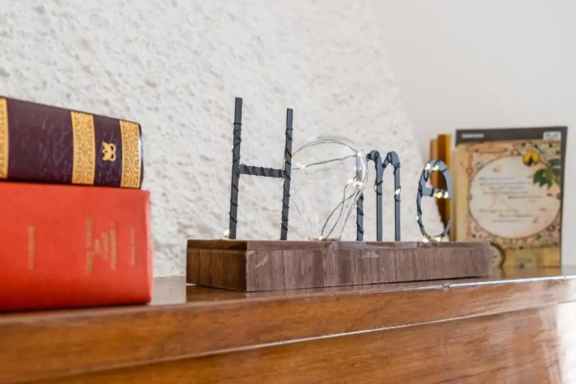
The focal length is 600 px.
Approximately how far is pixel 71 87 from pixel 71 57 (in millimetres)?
36

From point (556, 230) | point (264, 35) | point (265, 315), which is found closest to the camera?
point (265, 315)

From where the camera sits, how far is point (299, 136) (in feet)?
3.31

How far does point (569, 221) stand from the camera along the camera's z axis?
5.02 feet

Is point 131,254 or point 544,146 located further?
point 544,146

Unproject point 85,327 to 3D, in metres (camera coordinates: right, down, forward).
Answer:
(-0.12, 0.08, 0.33)

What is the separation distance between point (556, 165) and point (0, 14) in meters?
1.09

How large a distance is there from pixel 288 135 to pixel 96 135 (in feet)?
1.14

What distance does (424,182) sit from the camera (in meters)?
0.92

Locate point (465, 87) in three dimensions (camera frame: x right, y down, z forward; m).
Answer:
(0.39, -0.24, 1.56)

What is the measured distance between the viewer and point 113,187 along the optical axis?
15.8 inches

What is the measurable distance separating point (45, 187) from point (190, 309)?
12cm

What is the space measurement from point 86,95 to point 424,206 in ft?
2.60

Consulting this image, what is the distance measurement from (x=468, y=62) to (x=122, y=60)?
104 cm

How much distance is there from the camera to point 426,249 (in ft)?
2.41

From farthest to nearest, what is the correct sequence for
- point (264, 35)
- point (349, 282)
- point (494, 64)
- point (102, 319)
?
point (494, 64) > point (264, 35) > point (349, 282) > point (102, 319)

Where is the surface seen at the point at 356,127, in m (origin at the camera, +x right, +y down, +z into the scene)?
(0.11, -0.11, 1.14)

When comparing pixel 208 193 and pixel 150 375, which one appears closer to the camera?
pixel 150 375

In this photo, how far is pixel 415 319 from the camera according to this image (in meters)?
0.61

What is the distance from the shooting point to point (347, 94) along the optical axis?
1.13 meters

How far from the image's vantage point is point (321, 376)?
52 centimetres

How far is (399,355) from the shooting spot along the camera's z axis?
62 cm

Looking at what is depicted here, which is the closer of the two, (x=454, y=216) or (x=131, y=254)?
(x=131, y=254)
